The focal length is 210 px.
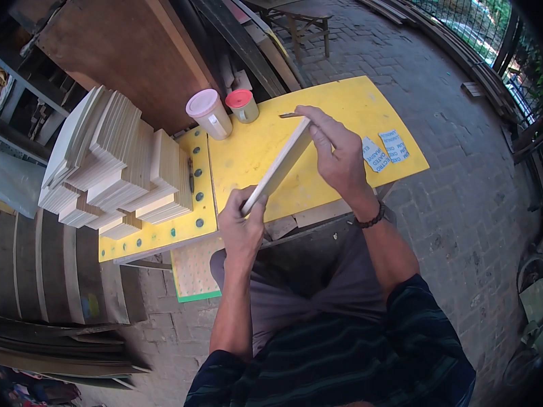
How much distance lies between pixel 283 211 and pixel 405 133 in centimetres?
42.4

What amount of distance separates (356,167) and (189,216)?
0.47 meters

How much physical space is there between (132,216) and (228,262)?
0.45 metres

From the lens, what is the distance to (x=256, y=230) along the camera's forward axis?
319 millimetres

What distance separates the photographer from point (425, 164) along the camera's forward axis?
445 mm

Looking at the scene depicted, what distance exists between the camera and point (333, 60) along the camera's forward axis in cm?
131.9

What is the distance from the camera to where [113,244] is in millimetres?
616

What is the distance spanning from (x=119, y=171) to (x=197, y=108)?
277 mm

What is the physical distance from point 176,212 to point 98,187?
0.795ft

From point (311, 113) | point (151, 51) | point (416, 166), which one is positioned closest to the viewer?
point (311, 113)

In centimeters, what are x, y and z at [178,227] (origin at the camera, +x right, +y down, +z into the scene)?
(-26.9, 7.1, 56.4)

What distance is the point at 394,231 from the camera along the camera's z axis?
284 millimetres

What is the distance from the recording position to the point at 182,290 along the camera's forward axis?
34.10 inches

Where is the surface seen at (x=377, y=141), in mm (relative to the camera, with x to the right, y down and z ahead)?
(292, -171, 502)

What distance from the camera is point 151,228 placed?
0.59 m

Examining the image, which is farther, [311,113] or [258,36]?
[258,36]

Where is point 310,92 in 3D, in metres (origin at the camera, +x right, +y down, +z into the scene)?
(0.132, -0.367, 0.615)

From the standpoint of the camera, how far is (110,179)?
328 mm

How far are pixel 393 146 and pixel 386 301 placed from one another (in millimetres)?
397

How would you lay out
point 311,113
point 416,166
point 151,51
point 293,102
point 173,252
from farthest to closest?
point 173,252 > point 293,102 > point 416,166 > point 151,51 > point 311,113

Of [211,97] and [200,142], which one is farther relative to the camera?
[200,142]

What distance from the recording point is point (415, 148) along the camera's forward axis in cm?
46.6
